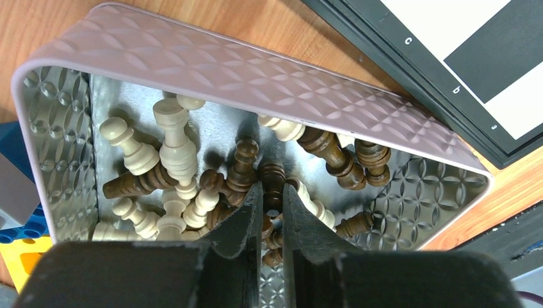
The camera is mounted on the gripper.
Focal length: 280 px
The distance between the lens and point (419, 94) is eleven centimetres.
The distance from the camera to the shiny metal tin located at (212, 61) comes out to nine centimetres.
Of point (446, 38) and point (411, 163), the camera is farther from point (411, 163).
